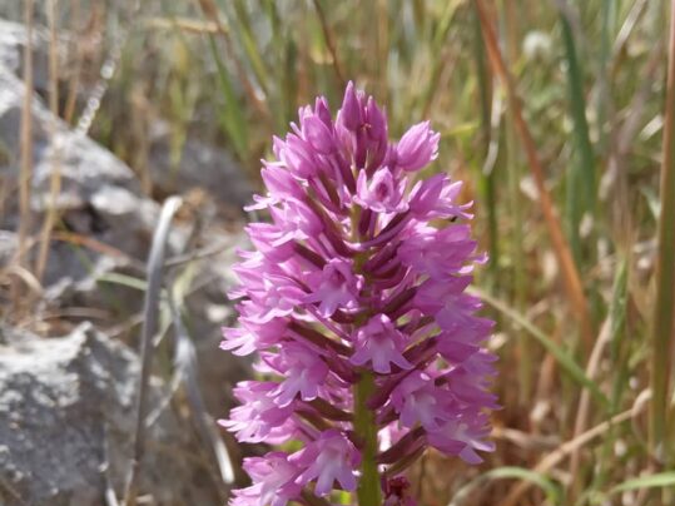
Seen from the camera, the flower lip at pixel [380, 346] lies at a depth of 0.249 m.
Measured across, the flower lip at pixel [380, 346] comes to 0.010 m.
